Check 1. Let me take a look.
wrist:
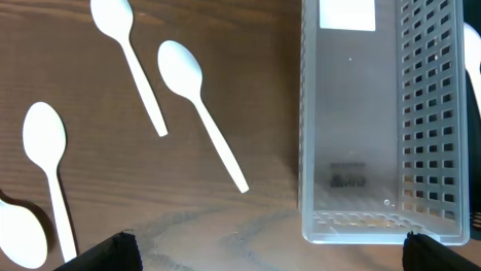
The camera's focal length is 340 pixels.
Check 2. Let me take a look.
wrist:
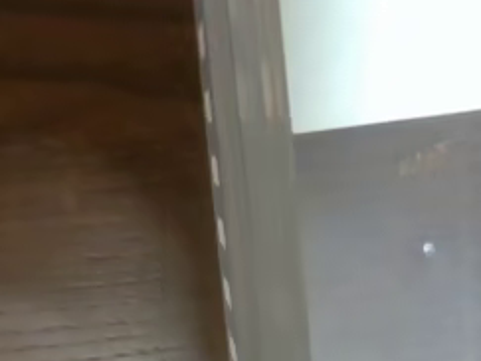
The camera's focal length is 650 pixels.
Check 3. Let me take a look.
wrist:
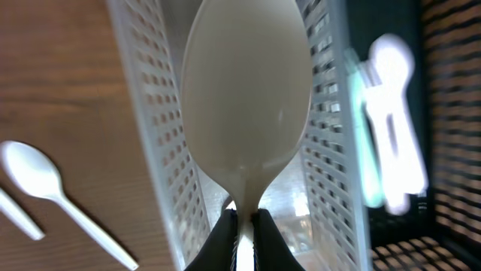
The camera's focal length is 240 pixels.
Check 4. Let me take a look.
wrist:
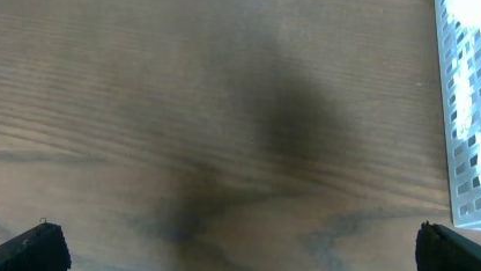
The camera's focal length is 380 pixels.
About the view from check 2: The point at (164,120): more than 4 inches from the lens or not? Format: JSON {"result": true}
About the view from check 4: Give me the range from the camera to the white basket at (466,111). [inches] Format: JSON {"result_in": 9.8}
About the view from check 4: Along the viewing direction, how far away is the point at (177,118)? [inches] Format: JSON {"result_in": 11.2}
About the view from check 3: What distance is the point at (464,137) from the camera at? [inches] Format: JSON {"result_in": 8.3}
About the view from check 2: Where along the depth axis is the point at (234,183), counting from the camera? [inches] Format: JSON {"result_in": 6.2}
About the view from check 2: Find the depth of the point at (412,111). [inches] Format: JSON {"result_in": 6.4}
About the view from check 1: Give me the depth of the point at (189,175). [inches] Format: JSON {"result_in": 12.9}
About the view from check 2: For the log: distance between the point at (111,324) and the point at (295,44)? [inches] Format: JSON {"result_in": 3.2}
